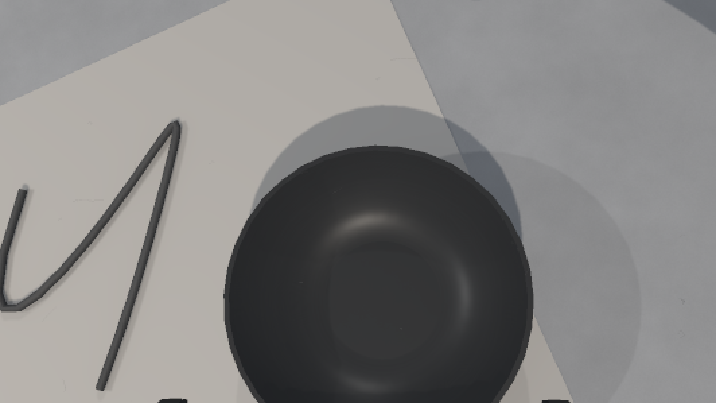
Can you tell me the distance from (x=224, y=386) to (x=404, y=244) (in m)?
0.139

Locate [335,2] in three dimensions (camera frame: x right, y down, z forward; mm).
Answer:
(-15, -131, 415)

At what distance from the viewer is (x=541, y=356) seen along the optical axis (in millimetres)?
355

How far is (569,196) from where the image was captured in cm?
37.0

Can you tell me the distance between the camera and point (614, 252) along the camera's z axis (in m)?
0.360

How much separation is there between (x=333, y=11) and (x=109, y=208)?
0.194 metres

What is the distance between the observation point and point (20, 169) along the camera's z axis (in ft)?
1.406

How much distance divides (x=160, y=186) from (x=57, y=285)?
9.4cm

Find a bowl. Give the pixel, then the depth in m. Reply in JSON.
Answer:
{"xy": [378, 302], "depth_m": 0.371}

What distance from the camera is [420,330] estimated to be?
0.364 metres

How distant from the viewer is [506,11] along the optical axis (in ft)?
1.302

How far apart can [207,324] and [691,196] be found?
11.68 inches

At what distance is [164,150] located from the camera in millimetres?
415

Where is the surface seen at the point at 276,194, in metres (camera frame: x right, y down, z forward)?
(-0.046, -0.004, 0.351)

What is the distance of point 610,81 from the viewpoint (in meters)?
0.379
